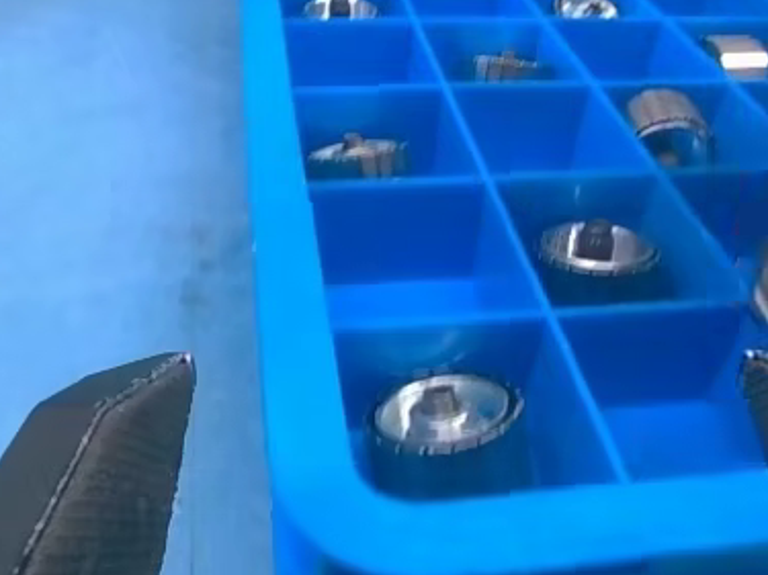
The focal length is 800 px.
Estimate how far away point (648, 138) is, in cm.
27.2
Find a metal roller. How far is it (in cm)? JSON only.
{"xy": [449, 438], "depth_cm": 16.8}
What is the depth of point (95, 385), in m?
0.09
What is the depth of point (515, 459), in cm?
17.4
